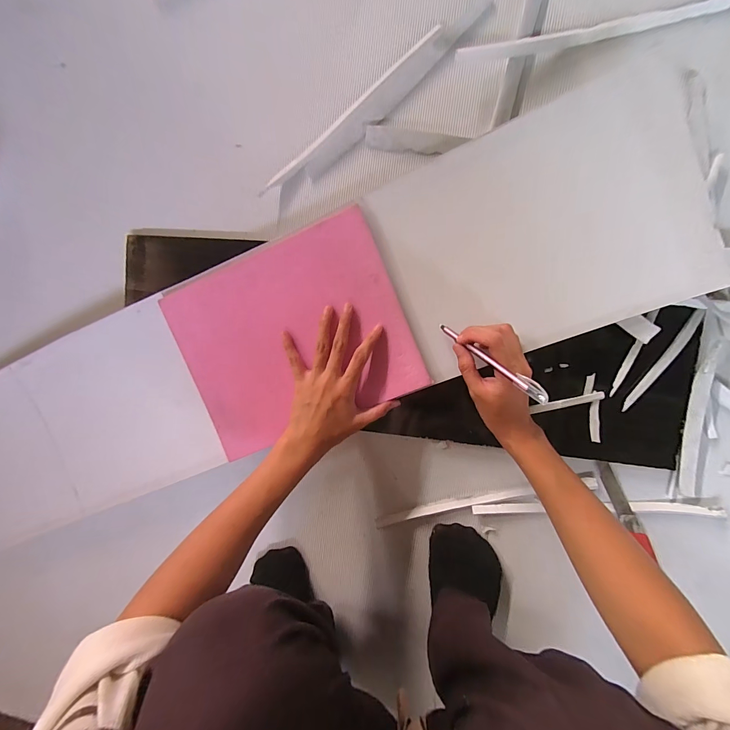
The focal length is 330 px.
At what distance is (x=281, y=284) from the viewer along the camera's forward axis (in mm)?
391

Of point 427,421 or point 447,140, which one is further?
point 427,421

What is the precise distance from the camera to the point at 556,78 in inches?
14.53

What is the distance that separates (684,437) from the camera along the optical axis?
37.1 cm

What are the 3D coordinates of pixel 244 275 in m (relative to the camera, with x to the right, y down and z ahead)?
(-0.143, -0.107, 0.398)

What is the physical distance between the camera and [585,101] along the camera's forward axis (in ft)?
1.036

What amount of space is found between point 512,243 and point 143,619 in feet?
1.541

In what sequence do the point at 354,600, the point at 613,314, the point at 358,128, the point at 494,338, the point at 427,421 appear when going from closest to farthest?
the point at 494,338 → the point at 613,314 → the point at 358,128 → the point at 354,600 → the point at 427,421

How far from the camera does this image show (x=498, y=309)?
0.370 meters

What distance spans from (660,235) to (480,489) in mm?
332

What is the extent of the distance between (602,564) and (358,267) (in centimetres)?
36.2

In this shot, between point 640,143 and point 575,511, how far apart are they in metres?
0.346

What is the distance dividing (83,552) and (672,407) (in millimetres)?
804

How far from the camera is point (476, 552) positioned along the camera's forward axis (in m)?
0.422

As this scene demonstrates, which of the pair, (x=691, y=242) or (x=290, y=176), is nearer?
(x=691, y=242)

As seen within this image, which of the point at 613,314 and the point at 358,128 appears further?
the point at 358,128

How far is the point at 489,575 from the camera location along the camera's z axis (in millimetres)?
415

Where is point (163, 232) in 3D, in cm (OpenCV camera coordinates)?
(-26.7, -17.6, 44.4)

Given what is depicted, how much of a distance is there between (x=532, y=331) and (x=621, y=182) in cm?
16.1

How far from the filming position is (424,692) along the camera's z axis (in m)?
0.416

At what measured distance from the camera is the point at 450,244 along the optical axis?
14.39 inches

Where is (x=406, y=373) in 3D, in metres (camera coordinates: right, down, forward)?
(0.048, 0.009, 0.382)

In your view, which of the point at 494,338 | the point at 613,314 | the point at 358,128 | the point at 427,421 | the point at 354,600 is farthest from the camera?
the point at 427,421
